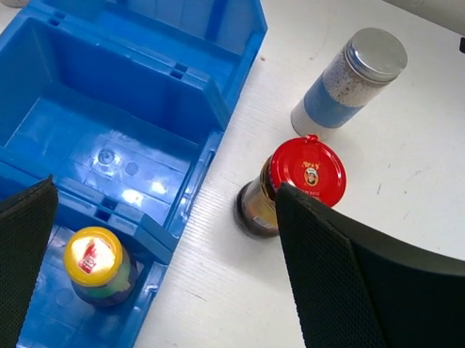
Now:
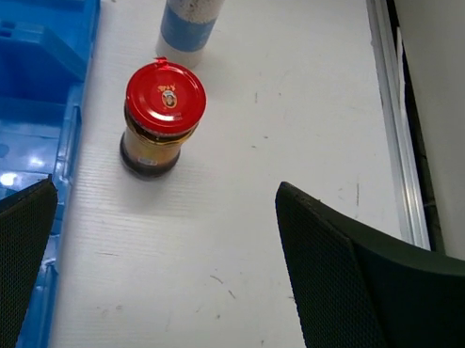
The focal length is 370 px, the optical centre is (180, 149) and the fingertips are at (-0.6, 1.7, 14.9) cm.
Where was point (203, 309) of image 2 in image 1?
out of view
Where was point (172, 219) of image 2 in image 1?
[265, 283]
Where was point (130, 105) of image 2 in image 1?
[273, 170]
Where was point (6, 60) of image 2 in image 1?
[165, 95]
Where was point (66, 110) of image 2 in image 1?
[202, 152]
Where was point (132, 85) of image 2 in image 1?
[280, 152]
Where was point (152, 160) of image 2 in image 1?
[269, 223]
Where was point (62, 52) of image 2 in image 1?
[217, 101]
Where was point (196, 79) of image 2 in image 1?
[341, 166]
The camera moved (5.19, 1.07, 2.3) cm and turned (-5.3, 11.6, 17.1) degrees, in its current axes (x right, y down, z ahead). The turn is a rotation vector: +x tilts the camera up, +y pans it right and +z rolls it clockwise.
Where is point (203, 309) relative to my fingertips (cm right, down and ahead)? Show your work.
Same point in image 1: out of view, so can't triangulate
Estimated depth ≈ 37.1 cm
Right of the camera ≈ 2.4 cm
Down from the camera ≈ 16.2 cm
Offset = (right, down, depth) - fingertips = (2.4, 16.2, 37.1) - (-0.6, 1.7, 14.9) = (3.0, 14.5, 22.2) cm
Between the fingers? no
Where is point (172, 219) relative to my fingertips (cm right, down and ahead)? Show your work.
Same point in image 1: (265, 283)
Lens distortion: small
Without the rotation = (265, 283) rotated by (5.3, -11.6, -17.1) degrees = (217, 224)
Parallax in x = 217 - 172 = 45 px
Pixels from centre = 217 - 180 = 37 px
Depth = (focal length × move right - pixels from centre × move ahead) / parallax = (370 × 5.19 - 37 × 2.3) / 45 = (1920.3 - 85.1) / 45 = 1835.2 / 45 = 40.8 cm
Right of the camera = (x - centre x) × depth / focal length = (172 - 180) × 40.8 / 370 = -0.9 cm
Down from the camera = (y - centre y) × depth / focal length = (219 - 149) × 40.8 / 370 = 7.7 cm
Offset = (right, down, depth) - fingertips = (-0.9, 7.7, 40.8) - (-0.6, 1.7, 14.9) = (-0.3, 6.0, 25.9) cm
Between the fingers? no
